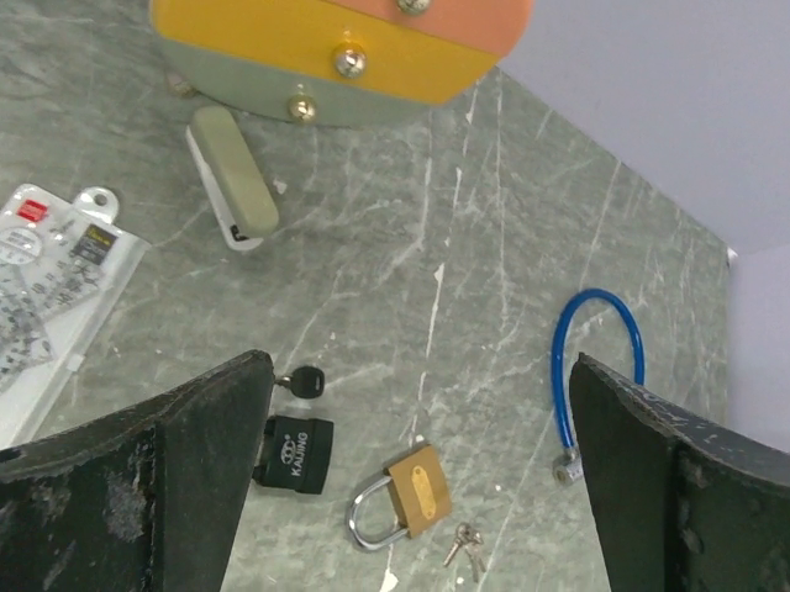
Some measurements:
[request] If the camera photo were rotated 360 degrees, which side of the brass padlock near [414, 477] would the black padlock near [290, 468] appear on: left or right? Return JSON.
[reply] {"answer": "left"}
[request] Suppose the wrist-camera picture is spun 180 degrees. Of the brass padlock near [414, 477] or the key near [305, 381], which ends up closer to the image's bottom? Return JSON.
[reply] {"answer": "the key"}
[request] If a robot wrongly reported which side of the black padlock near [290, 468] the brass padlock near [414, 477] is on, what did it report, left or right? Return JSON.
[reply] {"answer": "left"}
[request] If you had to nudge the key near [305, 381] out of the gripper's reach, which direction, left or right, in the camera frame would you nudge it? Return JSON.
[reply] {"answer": "left"}
